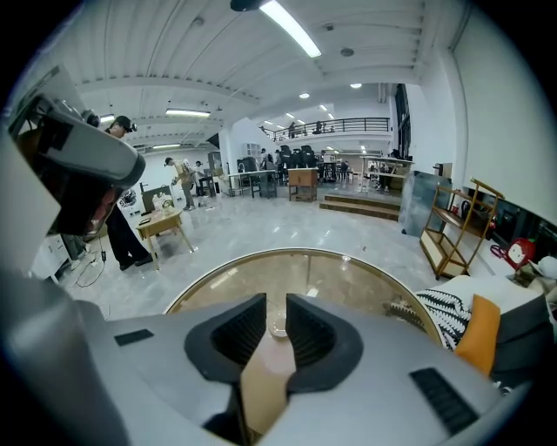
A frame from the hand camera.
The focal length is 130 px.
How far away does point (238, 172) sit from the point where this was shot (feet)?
about 14.3 feet

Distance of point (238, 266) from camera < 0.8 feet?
no

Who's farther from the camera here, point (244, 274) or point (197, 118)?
point (197, 118)

